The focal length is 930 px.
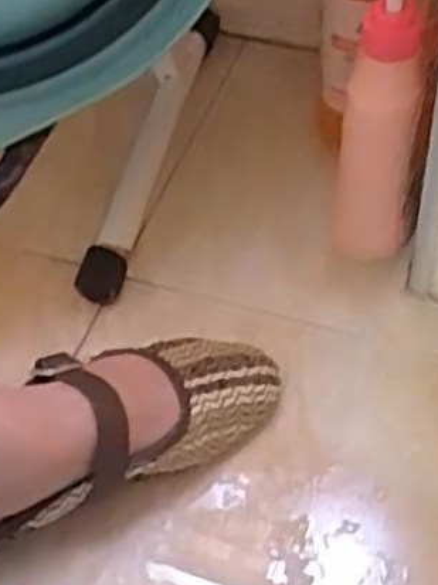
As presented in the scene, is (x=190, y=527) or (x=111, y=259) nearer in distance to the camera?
(x=190, y=527)

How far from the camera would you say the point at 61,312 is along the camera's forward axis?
2.201ft

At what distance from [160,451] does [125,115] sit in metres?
0.34

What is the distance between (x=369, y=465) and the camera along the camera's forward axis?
1.852 feet

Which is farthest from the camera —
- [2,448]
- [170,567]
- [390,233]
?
[390,233]

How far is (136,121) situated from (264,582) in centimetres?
40.8

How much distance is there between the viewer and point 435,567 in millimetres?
526

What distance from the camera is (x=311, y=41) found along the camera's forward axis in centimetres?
80.4

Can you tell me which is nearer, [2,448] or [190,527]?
[2,448]

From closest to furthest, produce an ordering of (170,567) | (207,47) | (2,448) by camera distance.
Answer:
1. (2,448)
2. (170,567)
3. (207,47)

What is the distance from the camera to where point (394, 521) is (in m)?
0.54

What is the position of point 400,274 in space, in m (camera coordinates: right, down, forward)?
(0.126, -0.013, 0.644)

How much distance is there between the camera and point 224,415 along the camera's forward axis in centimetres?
56.4

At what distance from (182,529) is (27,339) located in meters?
0.20

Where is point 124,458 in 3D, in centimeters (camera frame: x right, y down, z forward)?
(-5.4, 9.5, 53.0)

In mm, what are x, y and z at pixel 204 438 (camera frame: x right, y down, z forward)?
(-9, 88, 556)

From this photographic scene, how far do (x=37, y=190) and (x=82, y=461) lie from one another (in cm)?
28.0

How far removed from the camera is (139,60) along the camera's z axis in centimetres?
56.1

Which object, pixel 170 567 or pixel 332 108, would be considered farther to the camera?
pixel 332 108

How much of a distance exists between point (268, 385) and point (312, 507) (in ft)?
0.26

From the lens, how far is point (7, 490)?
0.51 metres

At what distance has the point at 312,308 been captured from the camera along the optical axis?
64.4 cm

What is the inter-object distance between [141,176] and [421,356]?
1.052 ft
